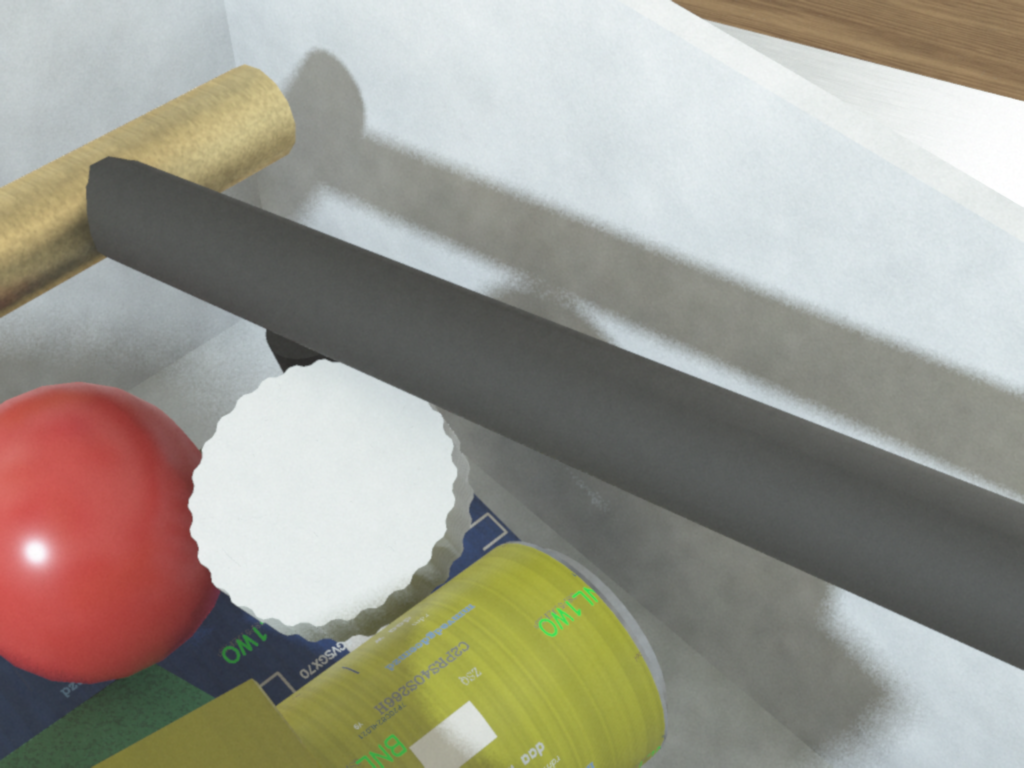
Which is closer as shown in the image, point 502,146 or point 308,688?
point 308,688

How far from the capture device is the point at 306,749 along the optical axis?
25.8 cm

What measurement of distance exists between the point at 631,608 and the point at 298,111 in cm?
18.8

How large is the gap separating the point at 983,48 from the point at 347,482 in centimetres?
149.7

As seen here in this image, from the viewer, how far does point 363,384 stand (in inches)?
13.57

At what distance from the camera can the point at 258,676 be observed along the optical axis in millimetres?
406

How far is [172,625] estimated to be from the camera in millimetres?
351

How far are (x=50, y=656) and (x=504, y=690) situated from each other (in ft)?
0.368

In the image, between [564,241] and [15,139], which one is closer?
[564,241]

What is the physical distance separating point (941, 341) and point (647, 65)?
88mm

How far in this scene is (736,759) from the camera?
1.520ft

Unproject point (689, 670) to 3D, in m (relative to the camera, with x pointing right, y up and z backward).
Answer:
(0.054, -0.088, -0.483)

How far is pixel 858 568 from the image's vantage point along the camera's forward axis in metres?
0.260

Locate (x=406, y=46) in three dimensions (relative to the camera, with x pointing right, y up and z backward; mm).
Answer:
(-28, 90, -423)

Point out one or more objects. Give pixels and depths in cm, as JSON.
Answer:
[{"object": "cap", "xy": [330, 502], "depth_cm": 33.6}]

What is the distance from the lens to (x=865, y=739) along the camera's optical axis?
43.8 cm

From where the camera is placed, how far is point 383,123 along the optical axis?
456mm

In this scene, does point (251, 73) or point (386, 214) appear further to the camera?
point (386, 214)
